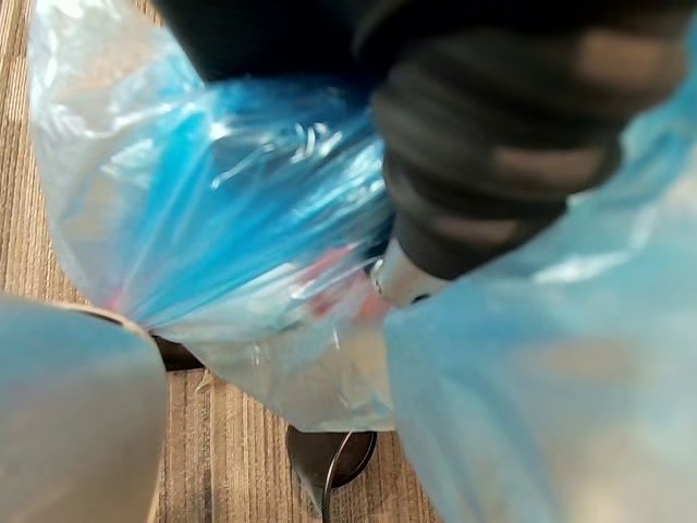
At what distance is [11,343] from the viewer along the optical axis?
3.62 inches

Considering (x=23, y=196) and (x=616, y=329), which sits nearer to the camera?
(x=616, y=329)

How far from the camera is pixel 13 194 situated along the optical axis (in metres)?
0.496

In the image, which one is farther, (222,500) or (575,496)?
(222,500)

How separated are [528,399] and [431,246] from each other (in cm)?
3.6

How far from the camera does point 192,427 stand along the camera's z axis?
0.523 meters

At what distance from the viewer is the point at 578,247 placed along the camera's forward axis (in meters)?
0.060

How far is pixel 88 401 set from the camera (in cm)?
11.6

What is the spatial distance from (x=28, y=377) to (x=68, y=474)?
44mm

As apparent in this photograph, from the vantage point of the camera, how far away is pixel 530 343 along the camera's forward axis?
0.064m

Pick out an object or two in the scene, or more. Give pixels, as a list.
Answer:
- bag (251,219)

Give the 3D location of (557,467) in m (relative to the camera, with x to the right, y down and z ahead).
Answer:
(0.037, 0.037, 0.063)

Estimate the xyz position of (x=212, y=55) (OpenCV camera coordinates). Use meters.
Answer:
(-0.029, -0.042, 0.064)

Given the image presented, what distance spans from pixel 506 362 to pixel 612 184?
1.47 inches

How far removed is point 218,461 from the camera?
0.532m

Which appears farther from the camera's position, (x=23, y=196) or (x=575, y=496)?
(x=23, y=196)

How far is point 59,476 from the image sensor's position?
10.8cm

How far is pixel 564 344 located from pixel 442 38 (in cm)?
5.5
